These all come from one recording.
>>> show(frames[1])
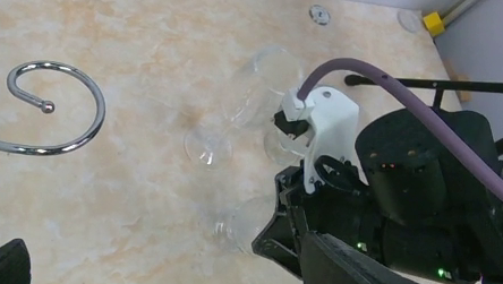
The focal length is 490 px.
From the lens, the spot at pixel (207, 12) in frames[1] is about 76.1 centimeters away.
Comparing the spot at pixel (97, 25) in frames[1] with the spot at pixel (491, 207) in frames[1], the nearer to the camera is the spot at pixel (491, 207) in frames[1].
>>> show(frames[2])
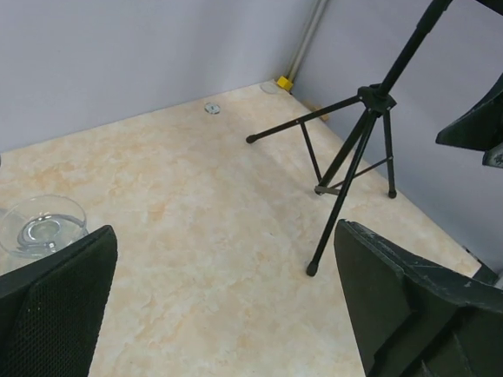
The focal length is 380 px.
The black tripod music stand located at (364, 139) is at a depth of 65.2 centimeters.
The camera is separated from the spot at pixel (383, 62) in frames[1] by 91.0 centimeters.
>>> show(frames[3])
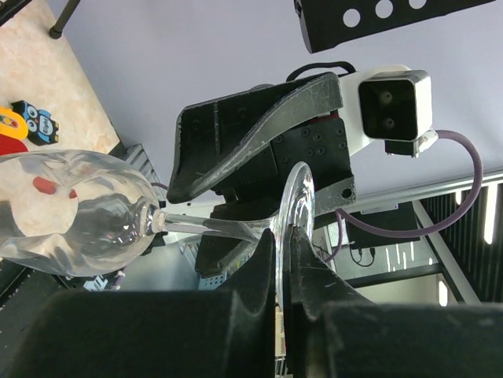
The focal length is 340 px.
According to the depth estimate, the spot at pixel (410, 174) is 84.1 centimeters from the camera.
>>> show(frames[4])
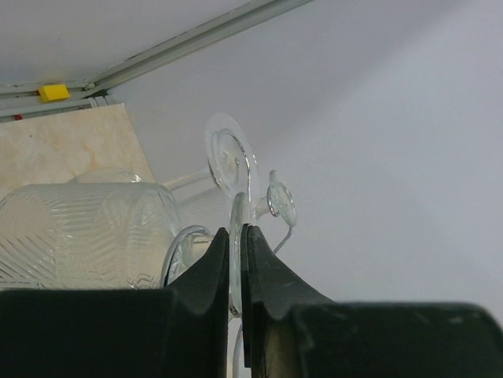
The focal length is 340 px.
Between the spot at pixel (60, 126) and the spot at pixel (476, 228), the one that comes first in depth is the spot at pixel (60, 126).
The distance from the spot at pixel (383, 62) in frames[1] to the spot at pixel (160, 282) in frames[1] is 57.9 centimeters.
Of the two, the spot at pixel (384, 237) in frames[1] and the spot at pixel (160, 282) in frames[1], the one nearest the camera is the spot at pixel (384, 237) in frames[1].
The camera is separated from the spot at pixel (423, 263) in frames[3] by 483.5 centimeters.
